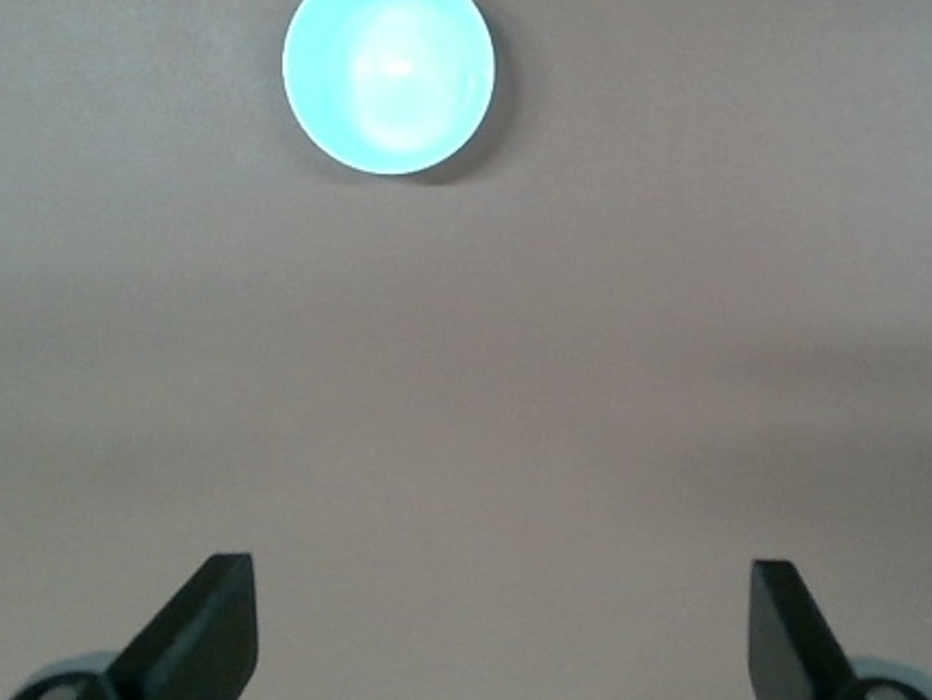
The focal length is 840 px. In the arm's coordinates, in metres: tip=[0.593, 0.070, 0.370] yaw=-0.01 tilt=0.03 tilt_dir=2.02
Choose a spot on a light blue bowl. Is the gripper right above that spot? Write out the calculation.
Light blue bowl: at (389, 46)
Where the gripper would land: (550, 315)
Gap right in the image ≈ -0.095 m
Gap up in the image ≈ 0.167 m
Image right, in the arm's axes = (cos(yaw), sin(yaw)) = (cos(-0.01), sin(-0.01)) = (1.000, -0.010)
Image up, in the arm's axes = (-sin(yaw), cos(yaw)) = (0.010, 1.000)
Move = gap right * image right + gap up * image up = -0.095 * (1.000, -0.010) + 0.167 * (0.010, 1.000) = (-0.093, 0.168) m
Goal = tip + move = (0.593, 0.070) + (-0.093, 0.168) = (0.500, 0.238) m
Distance to move = sqrt((-0.093)^2 + 0.168^2) = 0.192 m
Lined up (within 0.02 m)? 0.192 >= 0.02, so no
